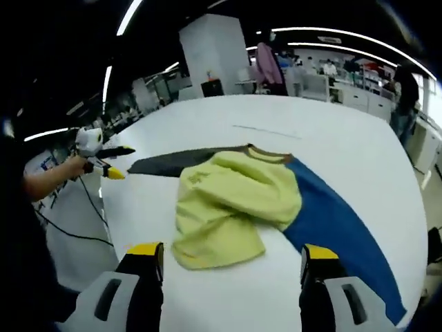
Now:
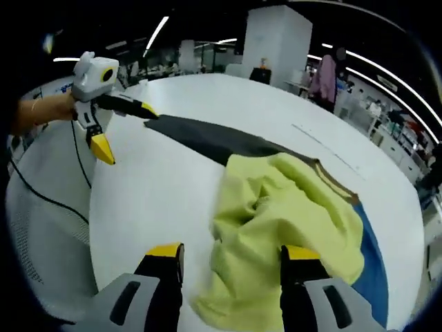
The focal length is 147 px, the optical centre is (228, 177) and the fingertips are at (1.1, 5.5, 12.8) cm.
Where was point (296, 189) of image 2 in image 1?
[232, 172]
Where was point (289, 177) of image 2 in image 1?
[226, 166]
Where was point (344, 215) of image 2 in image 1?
[274, 174]
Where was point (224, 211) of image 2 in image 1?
[180, 207]
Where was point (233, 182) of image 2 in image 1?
[182, 185]
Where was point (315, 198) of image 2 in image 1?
[248, 173]
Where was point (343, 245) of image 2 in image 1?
[276, 195]
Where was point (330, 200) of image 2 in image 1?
[259, 170]
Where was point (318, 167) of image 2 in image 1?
[251, 149]
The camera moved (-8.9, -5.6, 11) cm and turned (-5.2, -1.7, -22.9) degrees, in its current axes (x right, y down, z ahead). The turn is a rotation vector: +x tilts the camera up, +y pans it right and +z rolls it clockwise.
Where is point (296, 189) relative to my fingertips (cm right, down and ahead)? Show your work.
Same point in image 1: (232, 172)
Lens distortion: too large to triangulate
Depth by eye ≈ 21.7 cm
Right of the camera ≈ 10.9 cm
Down from the camera ≈ 1.9 cm
From the fingertips = (right, down, depth) − fingertips = (10.9, 1.9, 21.7) − (1.1, 5.5, 12.8) = (9.8, -3.6, 8.9) cm
Is that point where the fingertips would close? no
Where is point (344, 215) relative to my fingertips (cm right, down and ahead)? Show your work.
Same point in image 1: (274, 174)
Lens distortion: too large to triangulate
Depth by eye ≈ 17.5 cm
Right of the camera ≈ 18.7 cm
Down from the camera ≈ 6.1 cm
From the fingertips = (right, down, depth) − fingertips = (18.7, 6.1, 17.5) − (1.1, 5.5, 12.8) = (17.6, 0.6, 4.7) cm
Is that point where the fingertips would close? no
